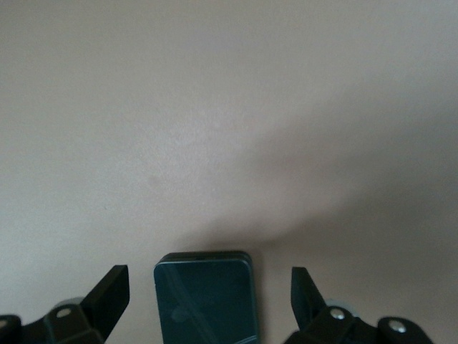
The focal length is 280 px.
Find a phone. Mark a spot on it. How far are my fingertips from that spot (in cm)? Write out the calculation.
Where the fingertips would meet: at (212, 274), depth ≈ 16.4 cm
Phone: at (205, 295), depth ≈ 20.3 cm
Forward = object depth - fingertip depth = 20.3 - 16.4 = 3.9 cm
Right of the fingertips ≈ -0.8 cm
Down from the fingertips ≈ 3.0 cm
Distance = √(forward² + right² + down²) = √(3.9² + (-0.8)² + 3.0²) = 5.0 cm
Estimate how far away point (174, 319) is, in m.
0.209
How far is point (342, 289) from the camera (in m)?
0.202
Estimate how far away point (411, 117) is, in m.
0.185
